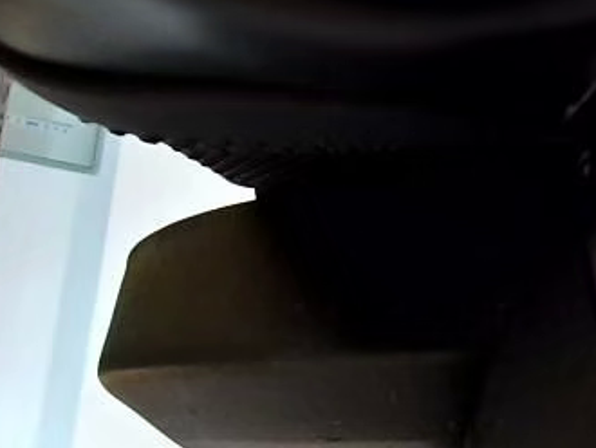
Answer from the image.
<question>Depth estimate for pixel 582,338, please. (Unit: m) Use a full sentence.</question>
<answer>The camera sees pixel 582,338 at a depth of 0.055 m.</answer>
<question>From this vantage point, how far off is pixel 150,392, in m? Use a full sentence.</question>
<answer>From where the picture was taken, pixel 150,392 is about 0.103 m away.</answer>
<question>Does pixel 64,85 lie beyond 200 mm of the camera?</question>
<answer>no</answer>
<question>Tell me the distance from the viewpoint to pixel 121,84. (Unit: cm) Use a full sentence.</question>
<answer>Along the camera's viewing axis, pixel 121,84 is 7.0 cm out.</answer>
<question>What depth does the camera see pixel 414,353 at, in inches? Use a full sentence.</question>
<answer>The camera sees pixel 414,353 at a depth of 3.0 in.</answer>
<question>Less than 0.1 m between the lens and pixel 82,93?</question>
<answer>yes</answer>
